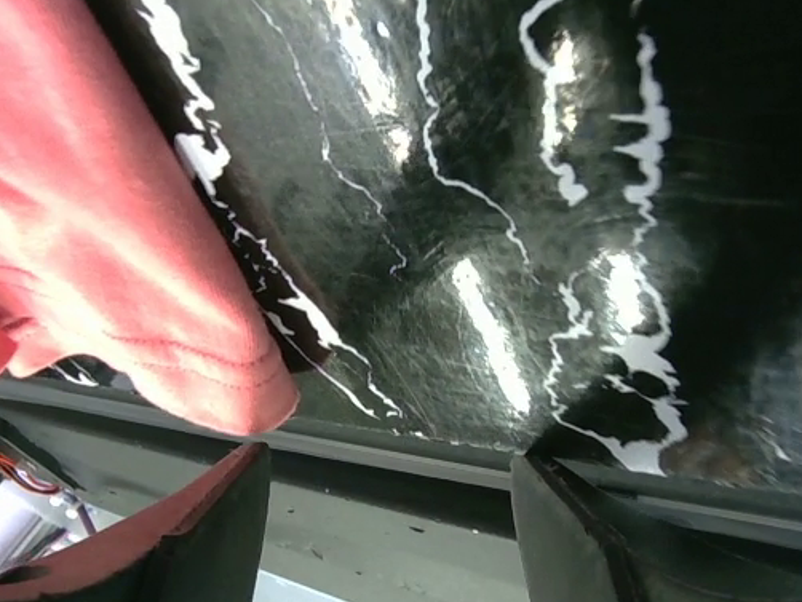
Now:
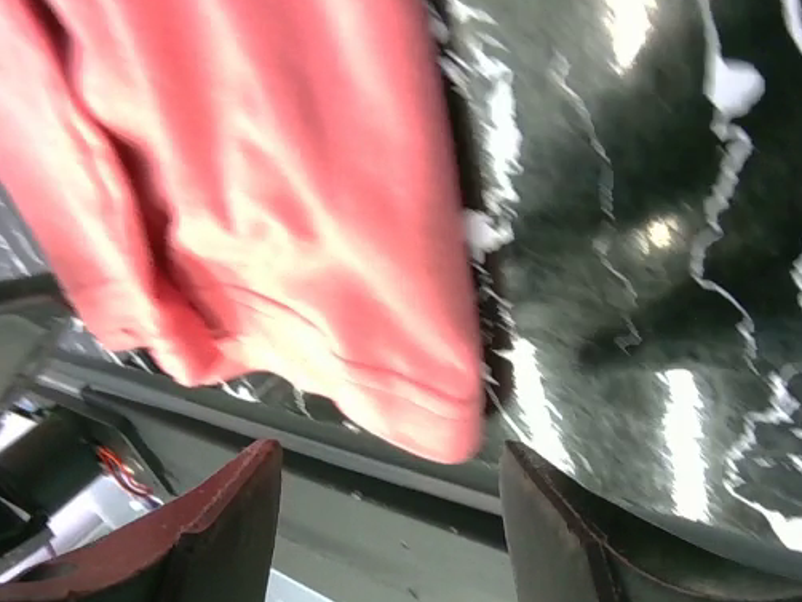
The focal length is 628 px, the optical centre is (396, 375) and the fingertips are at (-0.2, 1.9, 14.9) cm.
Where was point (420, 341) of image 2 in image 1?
[184, 303]
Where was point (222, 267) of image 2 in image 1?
out of view
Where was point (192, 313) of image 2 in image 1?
out of view
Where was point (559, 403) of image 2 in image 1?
[359, 346]
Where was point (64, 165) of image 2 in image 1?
out of view
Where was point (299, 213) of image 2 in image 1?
out of view
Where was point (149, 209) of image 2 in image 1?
out of view
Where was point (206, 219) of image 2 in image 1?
out of view
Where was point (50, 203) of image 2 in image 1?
out of view
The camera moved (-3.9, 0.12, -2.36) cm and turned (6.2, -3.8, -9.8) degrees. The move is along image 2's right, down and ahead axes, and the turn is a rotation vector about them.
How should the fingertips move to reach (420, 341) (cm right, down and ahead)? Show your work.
Match in image 1: (184, 303)
Lens distortion: small
Corrected for the turn = (184, 303) rotated by (-6.2, 3.8, 9.8) degrees = (240, 341)
Parallax in x = 240 - 420 = -180 px
Pixels from centre = 240 - 396 = -156 px
Depth = (focal length · move right - pixels from centre · move ahead) / parallax = (628 · (-3.9) - (-156) · (-2.36)) / (-180) = (-2449.2 - 368.16) / (-180) = -2817.36 / (-180) = 15.7 cm
Right of the camera = (x - centre x) · depth / focal length = (420 - 396) · 15.7 / 628 = 0.6 cm
Down from the camera = (y - centre y) · depth / focal length = (341 - 375) · 15.7 / 628 = -0.8 cm
From the fingertips = (right, down, depth) - fingertips = (0.6, -0.8, 15.7) - (-0.2, 1.9, 14.9) = (0.8, -2.7, 0.8) cm
Would closing now pinch that exact spot? no
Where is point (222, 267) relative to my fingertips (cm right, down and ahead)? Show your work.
Match in image 1: out of view, so can't triangulate
Depth ≈ 18.8 cm
Right of the camera = (x - centre x) · depth / focal length = (222 - 396) · 18.8 / 628 = -5.2 cm
Down from the camera = (y - centre y) · depth / focal length = (267 - 375) · 18.8 / 628 = -3.2 cm
From the fingertips = (right, down, depth) - fingertips = (-5.2, -3.2, 18.8) - (-0.2, 1.9, 14.9) = (-5.0, -5.1, 3.9) cm
Would closing now pinch that exact spot? no
